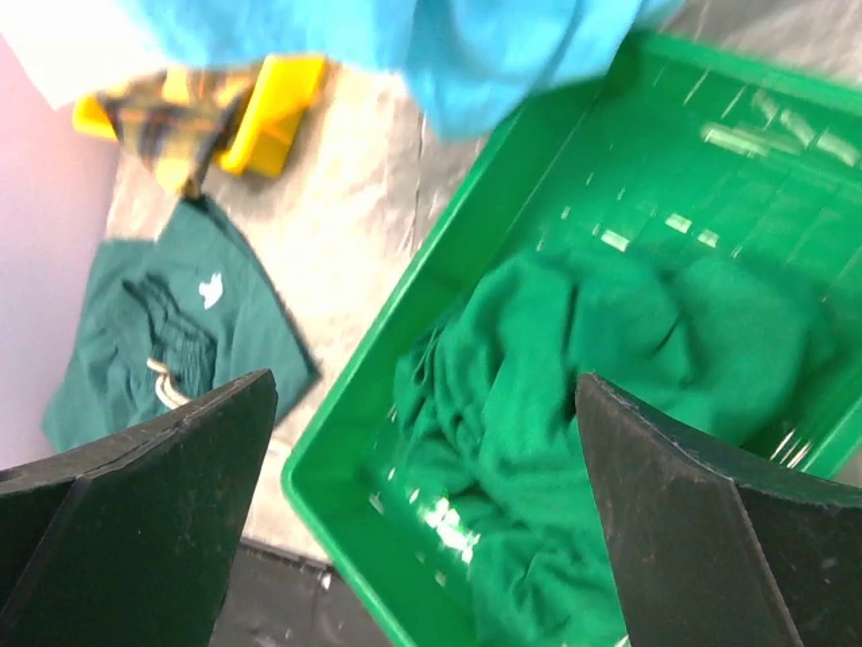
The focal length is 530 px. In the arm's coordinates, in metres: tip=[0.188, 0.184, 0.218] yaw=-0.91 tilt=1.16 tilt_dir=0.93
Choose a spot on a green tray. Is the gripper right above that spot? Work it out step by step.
Green tray: pixel (707, 148)
Spot straight below the gripper: (554, 403)
Offset right in the image ≈ 0.065 m
Offset up in the image ≈ 0.154 m
Image right, in the arm's axes = (cos(yaw), sin(yaw)) = (cos(-0.91), sin(-0.91)) = (0.614, -0.790)
Image up, in the arm's axes = (-sin(yaw), cos(yaw)) = (0.790, 0.614)
Move = offset right × image right + offset up × image up = 0.065 × (0.614, -0.790) + 0.154 × (0.790, 0.614) = (0.162, 0.043) m
Goal = tip + move = (0.188, 0.184) + (0.162, 0.043) = (0.350, 0.227) m
Distance to move = √(0.162² + 0.043²) = 0.168 m
Lined up (within 0.02 m)? 0.168 ≥ 0.02, so no
